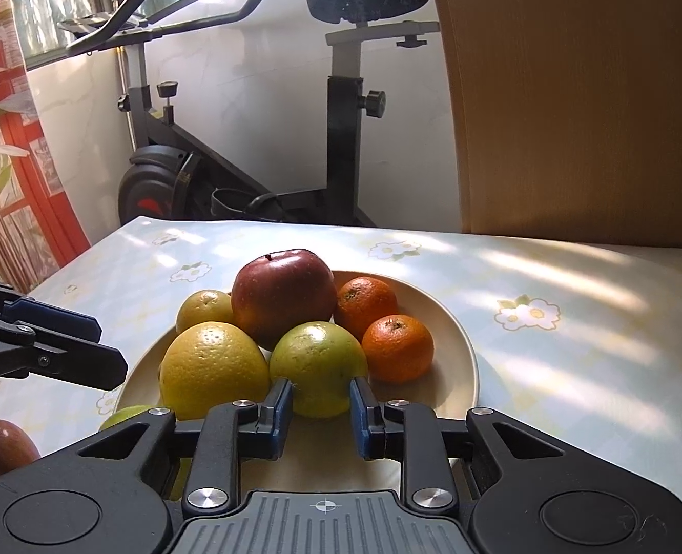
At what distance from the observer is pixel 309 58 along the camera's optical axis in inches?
35.78

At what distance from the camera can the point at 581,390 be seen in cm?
16.9

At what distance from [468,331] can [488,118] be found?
0.20m

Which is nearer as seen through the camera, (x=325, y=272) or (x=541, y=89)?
(x=325, y=272)

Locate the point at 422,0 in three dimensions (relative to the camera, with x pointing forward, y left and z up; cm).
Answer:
(52.0, -14.5, 47.5)

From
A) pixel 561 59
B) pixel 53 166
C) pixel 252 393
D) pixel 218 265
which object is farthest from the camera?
pixel 53 166

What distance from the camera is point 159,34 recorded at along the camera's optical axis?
2.628 feet

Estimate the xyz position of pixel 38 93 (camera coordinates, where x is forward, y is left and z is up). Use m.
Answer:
(0.835, 0.953, 0.611)

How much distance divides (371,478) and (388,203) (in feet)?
3.13

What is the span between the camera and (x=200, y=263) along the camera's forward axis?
0.38m

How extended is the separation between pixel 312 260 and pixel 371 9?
0.56m

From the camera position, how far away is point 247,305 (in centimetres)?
20.4

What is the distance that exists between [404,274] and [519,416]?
0.15 m

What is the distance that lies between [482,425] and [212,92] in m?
1.25

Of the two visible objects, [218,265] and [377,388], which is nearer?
[377,388]

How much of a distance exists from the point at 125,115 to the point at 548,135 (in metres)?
1.38

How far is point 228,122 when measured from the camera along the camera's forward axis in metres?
1.11

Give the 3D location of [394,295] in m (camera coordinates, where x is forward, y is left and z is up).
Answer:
(0.227, -0.032, -0.011)

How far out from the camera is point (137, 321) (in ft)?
1.02

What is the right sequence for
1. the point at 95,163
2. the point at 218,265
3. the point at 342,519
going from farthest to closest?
the point at 95,163 > the point at 218,265 > the point at 342,519

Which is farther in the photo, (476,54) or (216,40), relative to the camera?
(216,40)

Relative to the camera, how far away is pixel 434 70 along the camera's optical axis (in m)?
0.81

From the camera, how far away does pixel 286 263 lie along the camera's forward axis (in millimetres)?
209
